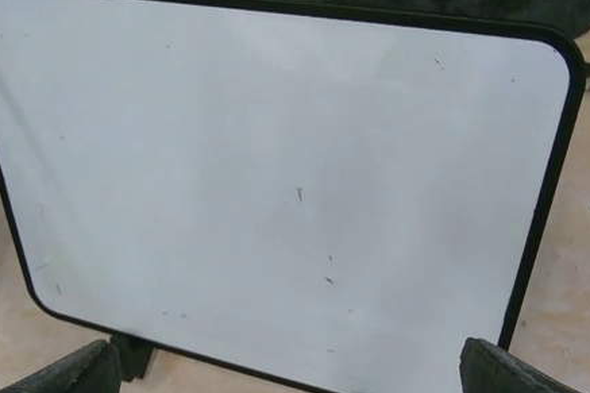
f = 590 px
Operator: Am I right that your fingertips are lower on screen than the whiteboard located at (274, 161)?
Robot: yes
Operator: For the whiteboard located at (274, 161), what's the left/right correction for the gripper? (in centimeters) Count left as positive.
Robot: +1.0
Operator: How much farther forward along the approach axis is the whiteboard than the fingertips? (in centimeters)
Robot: 13.2
